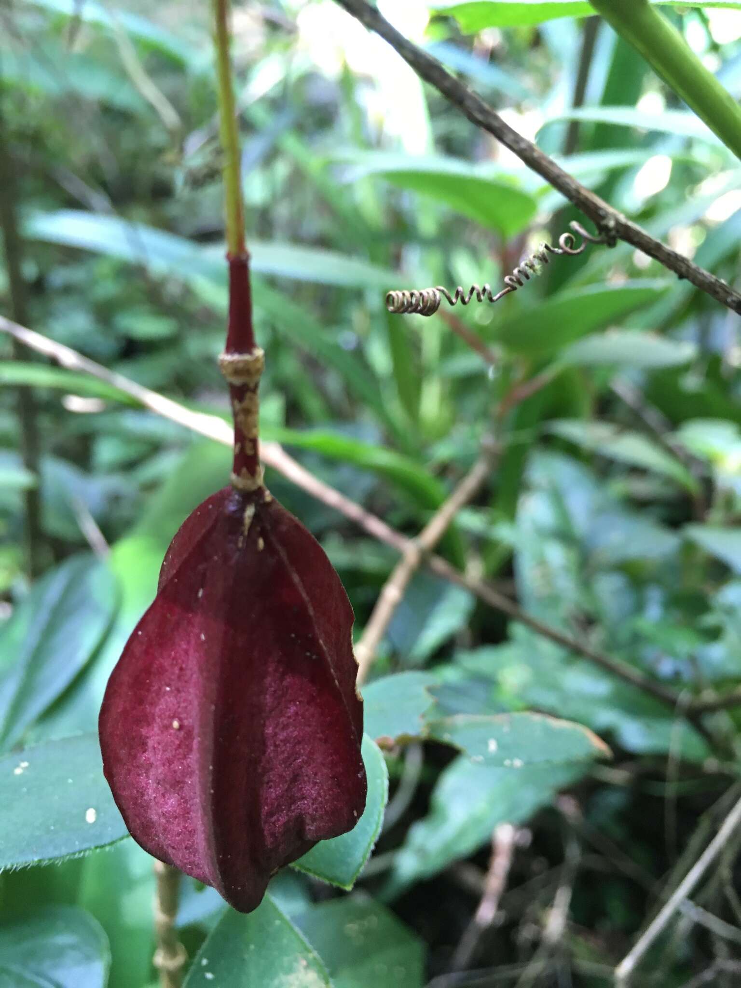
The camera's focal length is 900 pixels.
What's the grasp width for the ribbed seed capsule, in mm? Answer in a sentence.

It measures about 37 mm.

Which is bigger in real life, the ribbed seed capsule or the coiled tendril? Tell me briefly.

The ribbed seed capsule, in real size.

